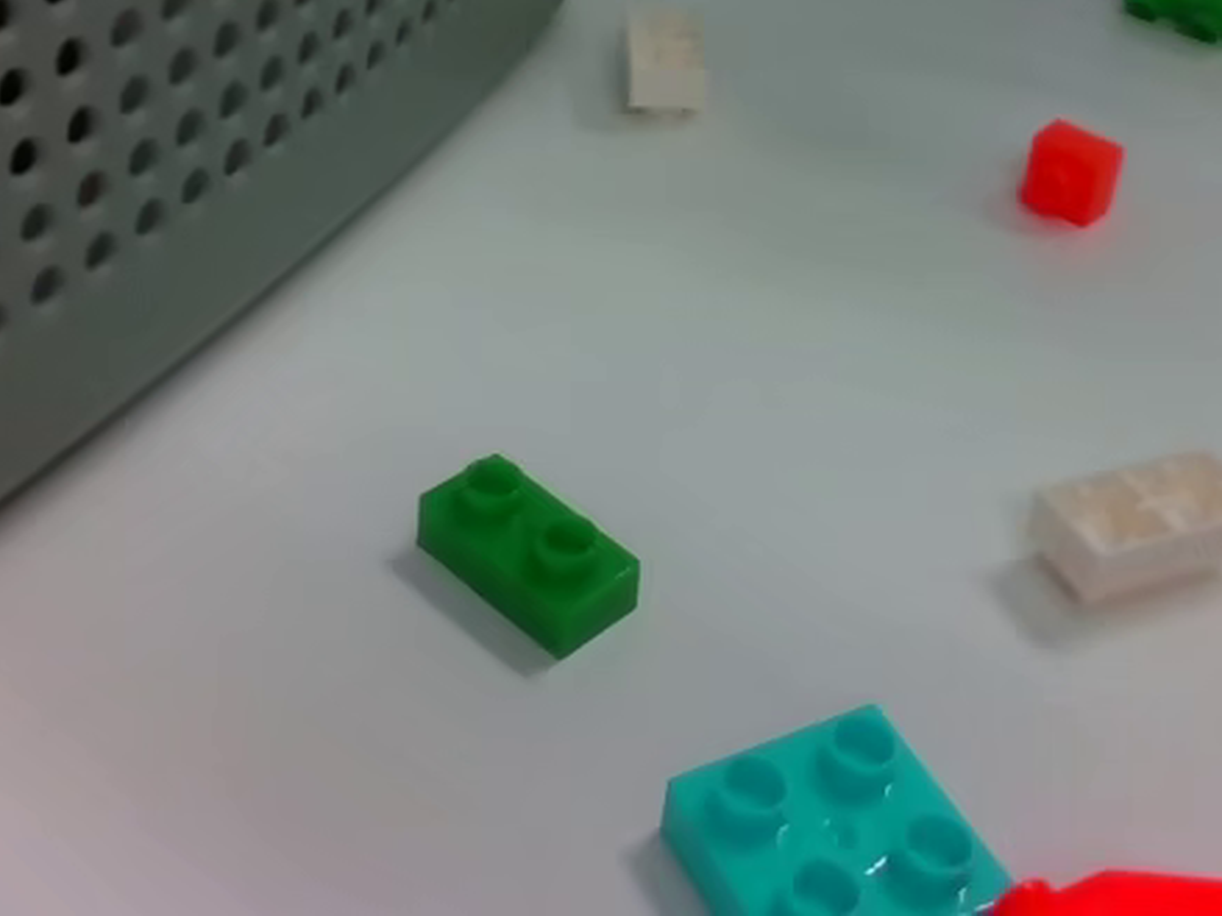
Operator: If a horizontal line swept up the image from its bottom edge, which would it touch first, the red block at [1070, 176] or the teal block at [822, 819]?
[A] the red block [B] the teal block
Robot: [B]
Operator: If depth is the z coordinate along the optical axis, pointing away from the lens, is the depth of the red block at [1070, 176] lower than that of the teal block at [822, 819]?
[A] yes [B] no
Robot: [B]
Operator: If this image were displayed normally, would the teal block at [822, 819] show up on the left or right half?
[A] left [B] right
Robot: [B]
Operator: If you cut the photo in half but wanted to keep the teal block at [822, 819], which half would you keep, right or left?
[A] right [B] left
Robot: [A]
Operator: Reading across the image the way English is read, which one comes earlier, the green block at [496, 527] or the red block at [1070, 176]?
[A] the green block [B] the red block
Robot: [A]
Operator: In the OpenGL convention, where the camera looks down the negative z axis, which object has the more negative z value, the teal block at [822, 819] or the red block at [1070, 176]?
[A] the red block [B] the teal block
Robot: [A]
